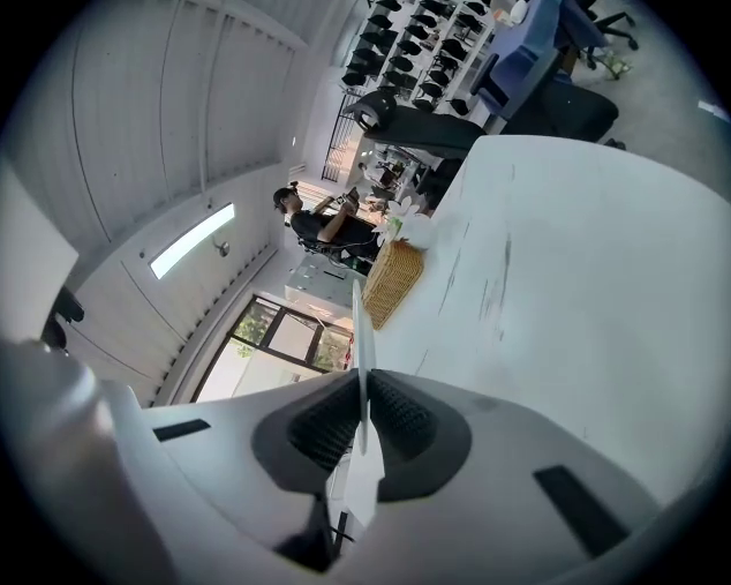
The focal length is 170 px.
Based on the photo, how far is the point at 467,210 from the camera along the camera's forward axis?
0.294m

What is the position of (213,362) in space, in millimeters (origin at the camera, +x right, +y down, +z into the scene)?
(-2572, 1212, 2312)

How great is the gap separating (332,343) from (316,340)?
310 mm

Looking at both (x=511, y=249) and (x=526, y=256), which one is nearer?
(x=526, y=256)

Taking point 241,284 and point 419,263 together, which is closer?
point 419,263

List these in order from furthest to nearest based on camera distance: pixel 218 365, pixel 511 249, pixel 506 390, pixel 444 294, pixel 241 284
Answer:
pixel 241 284
pixel 218 365
pixel 444 294
pixel 511 249
pixel 506 390

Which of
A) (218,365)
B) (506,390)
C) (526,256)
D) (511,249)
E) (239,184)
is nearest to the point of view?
(506,390)

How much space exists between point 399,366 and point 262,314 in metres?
3.481

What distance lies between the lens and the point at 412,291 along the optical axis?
44.6 cm

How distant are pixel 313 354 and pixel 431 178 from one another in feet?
10.209

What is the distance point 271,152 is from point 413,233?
3478 mm

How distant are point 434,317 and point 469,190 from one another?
0.276 metres

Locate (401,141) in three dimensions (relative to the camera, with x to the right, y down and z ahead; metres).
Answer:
(0.116, -0.484, 0.444)

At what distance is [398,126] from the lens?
478mm

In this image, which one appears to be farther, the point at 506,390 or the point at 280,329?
the point at 280,329

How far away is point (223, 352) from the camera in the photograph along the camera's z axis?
2479mm

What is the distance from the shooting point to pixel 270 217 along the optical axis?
3.304 meters

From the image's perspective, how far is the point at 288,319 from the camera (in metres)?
3.263

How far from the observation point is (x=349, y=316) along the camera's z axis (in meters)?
3.160

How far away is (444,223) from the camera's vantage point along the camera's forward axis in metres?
0.381

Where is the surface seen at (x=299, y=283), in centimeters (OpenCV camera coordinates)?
(-119.1, -16.3, 301.6)

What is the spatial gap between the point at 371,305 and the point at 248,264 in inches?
145.31

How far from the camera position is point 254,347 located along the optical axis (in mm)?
2721
